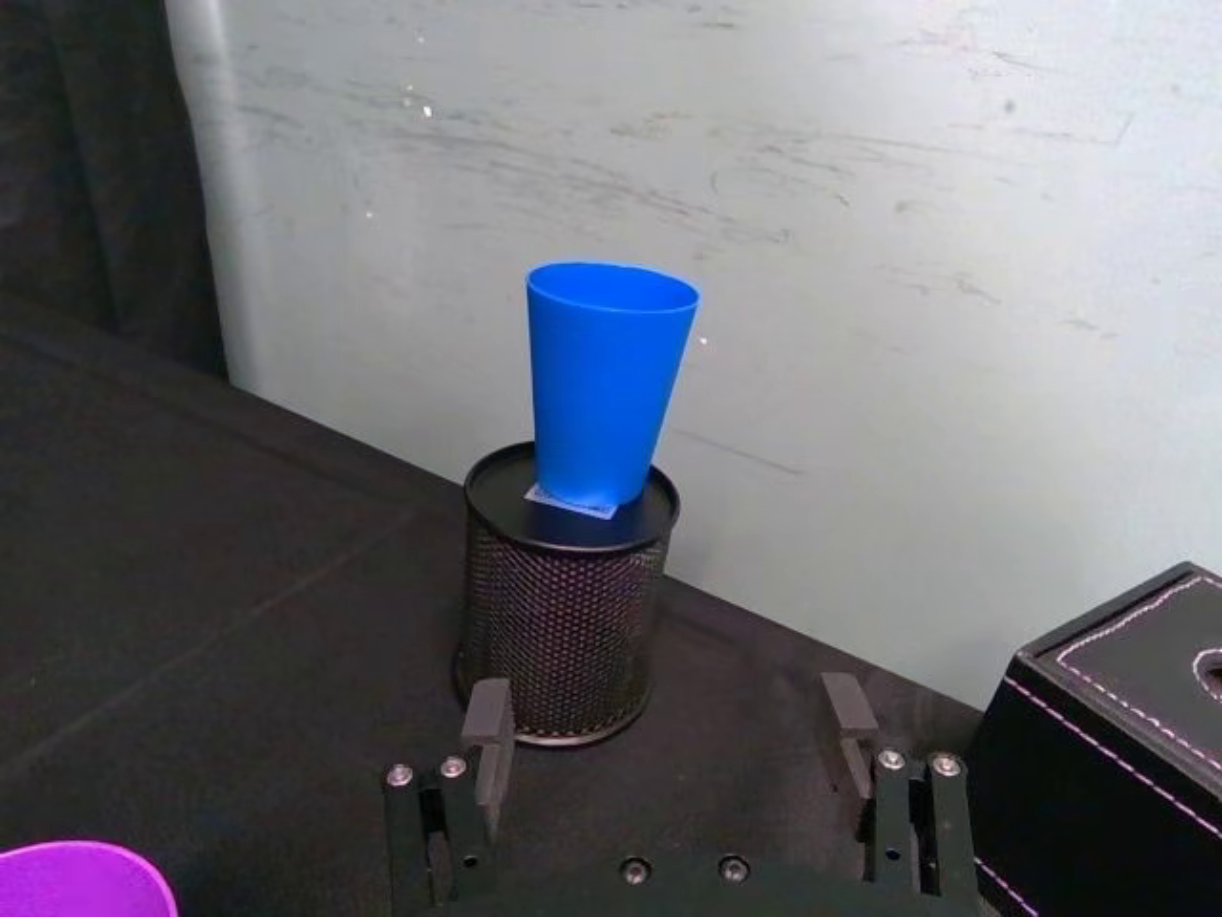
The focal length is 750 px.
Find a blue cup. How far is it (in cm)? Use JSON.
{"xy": [606, 381], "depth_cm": 25.8}
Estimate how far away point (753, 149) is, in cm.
56.4
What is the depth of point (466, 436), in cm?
84.4
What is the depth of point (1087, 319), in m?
0.49
